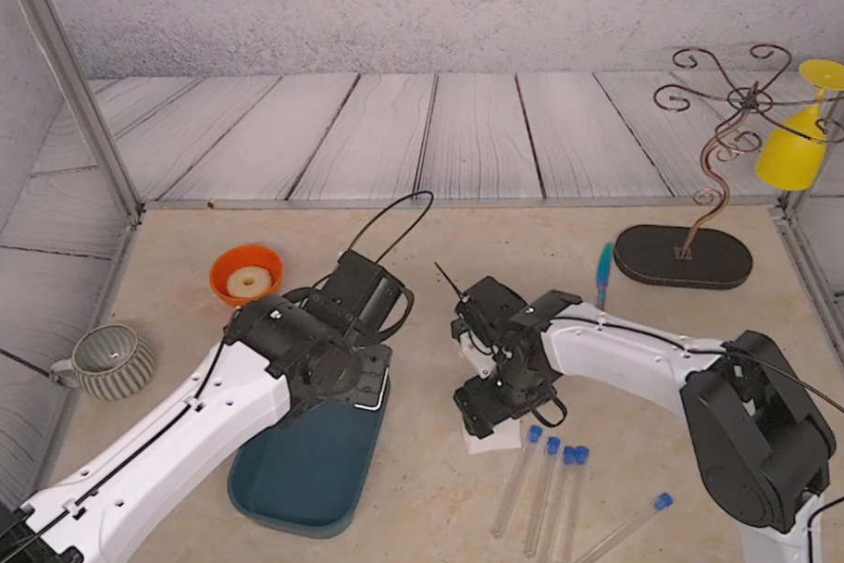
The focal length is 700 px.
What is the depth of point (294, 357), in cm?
52.3
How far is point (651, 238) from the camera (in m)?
1.166
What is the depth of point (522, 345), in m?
0.712
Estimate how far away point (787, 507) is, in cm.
52.7
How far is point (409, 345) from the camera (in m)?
1.058
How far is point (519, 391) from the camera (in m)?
0.814
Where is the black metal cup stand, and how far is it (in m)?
(747, 107), 0.919 m
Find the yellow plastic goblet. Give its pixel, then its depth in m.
(790, 156), 0.988 m
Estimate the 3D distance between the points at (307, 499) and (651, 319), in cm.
58.7
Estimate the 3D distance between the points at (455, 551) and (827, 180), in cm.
87.6
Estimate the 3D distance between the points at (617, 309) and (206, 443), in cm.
76.1
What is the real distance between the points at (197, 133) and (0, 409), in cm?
51.1
